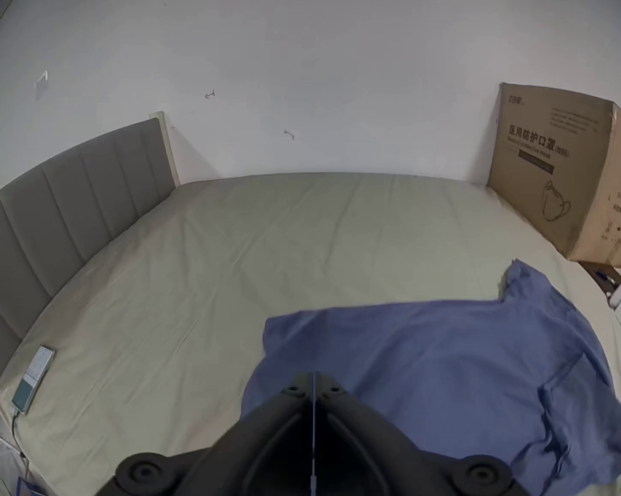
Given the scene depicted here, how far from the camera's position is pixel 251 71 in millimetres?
832

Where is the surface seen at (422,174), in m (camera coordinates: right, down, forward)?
(0.503, -0.340, 1.005)

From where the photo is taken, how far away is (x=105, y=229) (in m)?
0.66

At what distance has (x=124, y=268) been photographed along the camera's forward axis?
0.52m

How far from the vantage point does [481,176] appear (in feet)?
3.12

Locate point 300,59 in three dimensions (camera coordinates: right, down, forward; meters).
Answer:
(-0.045, -0.758, 0.794)

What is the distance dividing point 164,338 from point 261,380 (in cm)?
19.1

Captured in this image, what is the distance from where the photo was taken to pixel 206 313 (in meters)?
0.39

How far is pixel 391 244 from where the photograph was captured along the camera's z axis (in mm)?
530

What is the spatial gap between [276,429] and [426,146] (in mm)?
1126

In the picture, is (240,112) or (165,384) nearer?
(165,384)

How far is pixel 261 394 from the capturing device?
0.26 metres

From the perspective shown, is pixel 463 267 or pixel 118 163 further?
pixel 118 163

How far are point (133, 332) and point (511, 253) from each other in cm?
85.5

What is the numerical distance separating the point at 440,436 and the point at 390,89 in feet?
3.54

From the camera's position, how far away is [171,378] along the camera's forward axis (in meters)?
0.28

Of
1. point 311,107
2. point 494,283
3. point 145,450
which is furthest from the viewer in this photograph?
point 311,107

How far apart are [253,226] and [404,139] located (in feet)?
2.44

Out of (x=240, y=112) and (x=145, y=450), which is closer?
(x=145, y=450)

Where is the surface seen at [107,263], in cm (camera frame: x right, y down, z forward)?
(-58.5, 3.1, 54.9)

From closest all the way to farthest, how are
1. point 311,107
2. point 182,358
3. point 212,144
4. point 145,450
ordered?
1. point 145,450
2. point 182,358
3. point 311,107
4. point 212,144

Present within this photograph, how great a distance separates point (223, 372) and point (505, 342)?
1.419 ft

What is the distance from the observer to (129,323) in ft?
1.21
